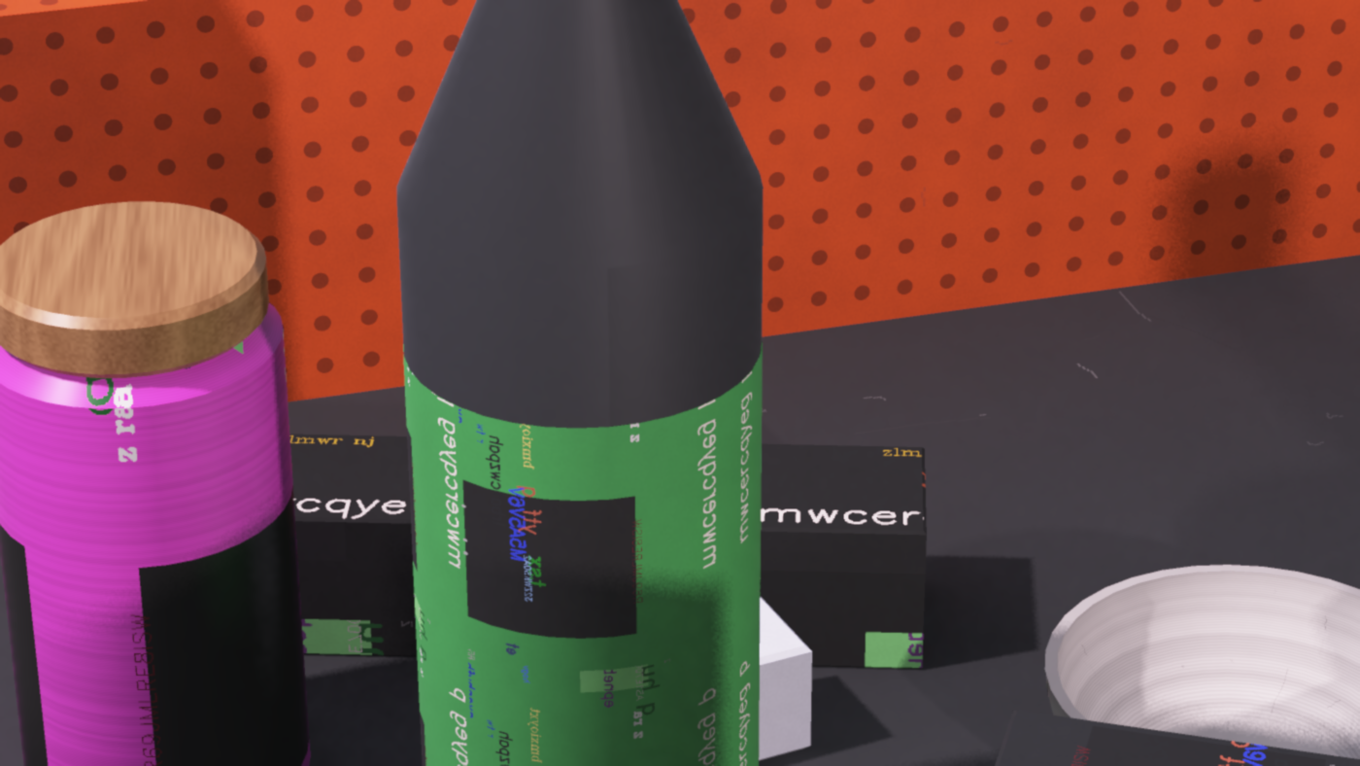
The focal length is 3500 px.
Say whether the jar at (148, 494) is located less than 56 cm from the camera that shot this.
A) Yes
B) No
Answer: B
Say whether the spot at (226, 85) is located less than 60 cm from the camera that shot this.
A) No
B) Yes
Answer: A
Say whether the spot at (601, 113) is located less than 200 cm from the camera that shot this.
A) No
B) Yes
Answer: B
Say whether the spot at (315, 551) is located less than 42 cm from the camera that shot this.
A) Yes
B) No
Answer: B
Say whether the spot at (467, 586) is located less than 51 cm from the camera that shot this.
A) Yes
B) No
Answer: B
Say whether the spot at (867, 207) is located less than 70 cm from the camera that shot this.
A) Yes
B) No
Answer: B
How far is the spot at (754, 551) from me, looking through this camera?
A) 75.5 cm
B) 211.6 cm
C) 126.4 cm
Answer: A
